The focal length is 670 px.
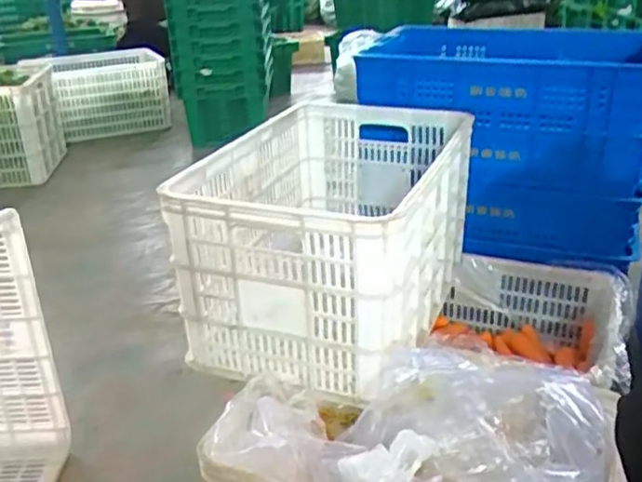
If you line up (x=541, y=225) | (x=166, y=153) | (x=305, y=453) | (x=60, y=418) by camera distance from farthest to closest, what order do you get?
(x=166, y=153), (x=60, y=418), (x=541, y=225), (x=305, y=453)

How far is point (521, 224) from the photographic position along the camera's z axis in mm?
1174

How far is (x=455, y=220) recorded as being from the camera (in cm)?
107.8

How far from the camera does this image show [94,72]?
2177 millimetres

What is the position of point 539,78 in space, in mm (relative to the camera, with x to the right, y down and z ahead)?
(334, -249, 1027)

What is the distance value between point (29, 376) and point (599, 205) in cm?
105.8

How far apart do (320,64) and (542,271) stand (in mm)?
1767

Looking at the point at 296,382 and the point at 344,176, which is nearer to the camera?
the point at 296,382

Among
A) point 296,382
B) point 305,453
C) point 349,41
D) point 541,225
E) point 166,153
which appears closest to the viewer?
point 305,453

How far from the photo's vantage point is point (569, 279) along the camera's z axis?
3.792ft

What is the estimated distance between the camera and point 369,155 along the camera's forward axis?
1.161 m

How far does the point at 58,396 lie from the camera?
1284mm

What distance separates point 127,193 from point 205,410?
3.956 feet

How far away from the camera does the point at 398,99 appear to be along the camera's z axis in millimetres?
1141

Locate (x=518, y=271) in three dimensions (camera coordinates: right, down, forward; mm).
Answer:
(353, 54, 1196)

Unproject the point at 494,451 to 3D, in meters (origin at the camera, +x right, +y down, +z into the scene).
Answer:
(0.220, 0.267, 0.850)

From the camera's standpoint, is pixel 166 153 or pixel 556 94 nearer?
pixel 556 94

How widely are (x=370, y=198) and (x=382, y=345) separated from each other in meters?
0.439

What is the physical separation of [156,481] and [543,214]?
864mm

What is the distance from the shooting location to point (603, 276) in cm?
111.0

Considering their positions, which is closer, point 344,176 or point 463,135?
point 463,135

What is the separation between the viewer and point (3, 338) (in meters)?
1.188

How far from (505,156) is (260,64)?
1.084 meters
